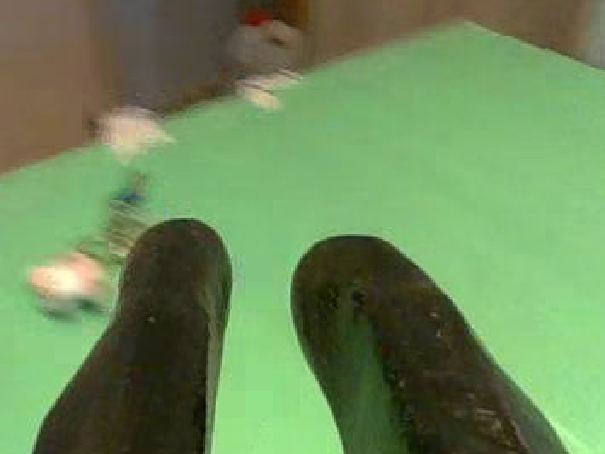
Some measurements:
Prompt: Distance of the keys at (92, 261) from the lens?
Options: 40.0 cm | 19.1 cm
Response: 40.0 cm

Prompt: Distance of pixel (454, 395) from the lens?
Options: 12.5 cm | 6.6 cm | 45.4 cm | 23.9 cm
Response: 6.6 cm

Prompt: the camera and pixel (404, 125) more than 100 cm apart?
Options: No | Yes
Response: No

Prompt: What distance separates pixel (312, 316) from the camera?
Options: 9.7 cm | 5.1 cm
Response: 9.7 cm

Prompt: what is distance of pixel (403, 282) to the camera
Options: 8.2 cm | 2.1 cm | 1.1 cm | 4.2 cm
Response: 8.2 cm

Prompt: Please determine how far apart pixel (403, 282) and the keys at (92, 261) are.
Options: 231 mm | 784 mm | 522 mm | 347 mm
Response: 347 mm

